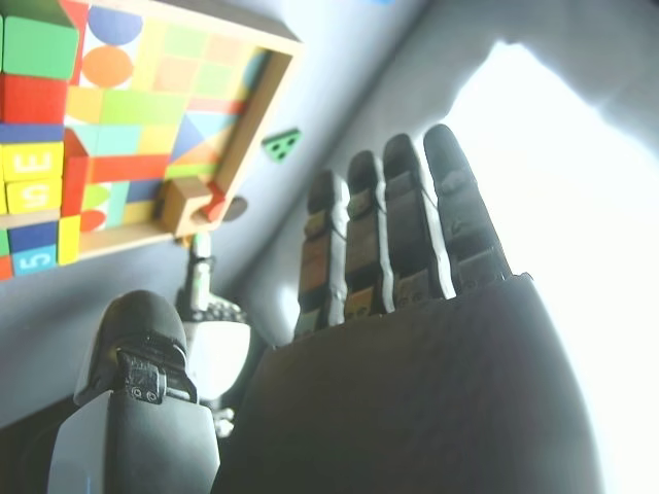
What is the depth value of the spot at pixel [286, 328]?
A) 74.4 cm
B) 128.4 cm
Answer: A)
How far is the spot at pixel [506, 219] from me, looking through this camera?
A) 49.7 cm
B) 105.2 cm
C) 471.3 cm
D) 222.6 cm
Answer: A)
